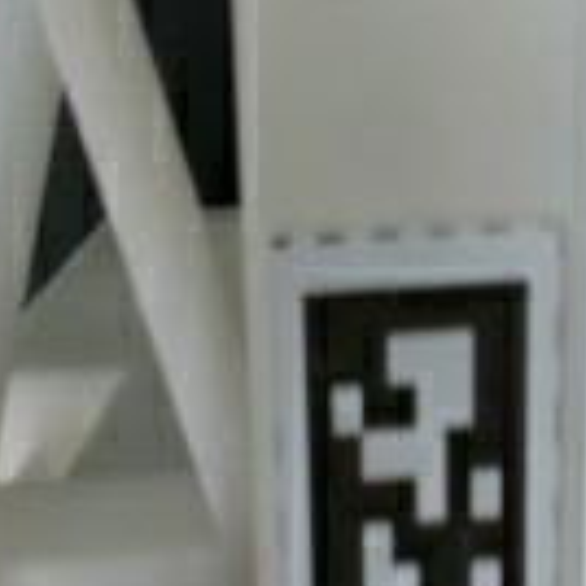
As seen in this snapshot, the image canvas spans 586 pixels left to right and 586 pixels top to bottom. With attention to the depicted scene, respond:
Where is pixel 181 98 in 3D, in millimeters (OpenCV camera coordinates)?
(-30, -30, 196)

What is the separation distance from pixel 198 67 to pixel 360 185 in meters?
0.14

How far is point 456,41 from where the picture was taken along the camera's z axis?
0.196 feet

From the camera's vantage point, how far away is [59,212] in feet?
0.58

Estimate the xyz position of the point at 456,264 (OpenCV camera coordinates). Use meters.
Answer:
(0.015, -0.001, 0.062)

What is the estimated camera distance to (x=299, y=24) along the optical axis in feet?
0.20

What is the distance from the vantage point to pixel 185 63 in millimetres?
194

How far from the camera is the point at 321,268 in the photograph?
6.3 centimetres

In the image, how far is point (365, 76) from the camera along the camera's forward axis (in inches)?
2.40

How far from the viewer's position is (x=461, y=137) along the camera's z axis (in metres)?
0.06

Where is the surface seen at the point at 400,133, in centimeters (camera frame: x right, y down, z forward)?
(1.0, -0.8, 6.1)

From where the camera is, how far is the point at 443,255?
0.202 ft

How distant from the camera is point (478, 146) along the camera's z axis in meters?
0.06

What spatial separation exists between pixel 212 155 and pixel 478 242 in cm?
14.3

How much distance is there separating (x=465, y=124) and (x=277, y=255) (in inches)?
0.72

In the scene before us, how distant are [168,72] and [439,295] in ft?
0.48
